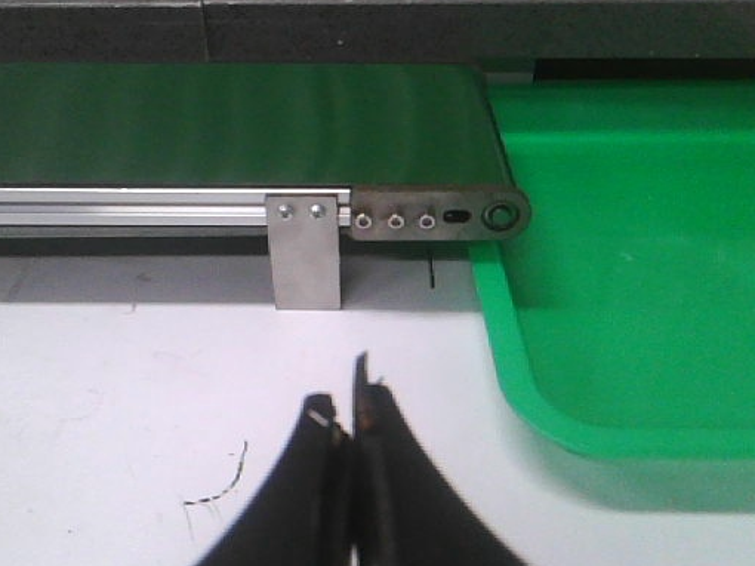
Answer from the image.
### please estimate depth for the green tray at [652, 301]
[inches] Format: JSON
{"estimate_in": 14.4}

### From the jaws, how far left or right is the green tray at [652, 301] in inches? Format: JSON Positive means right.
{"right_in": 6.0}

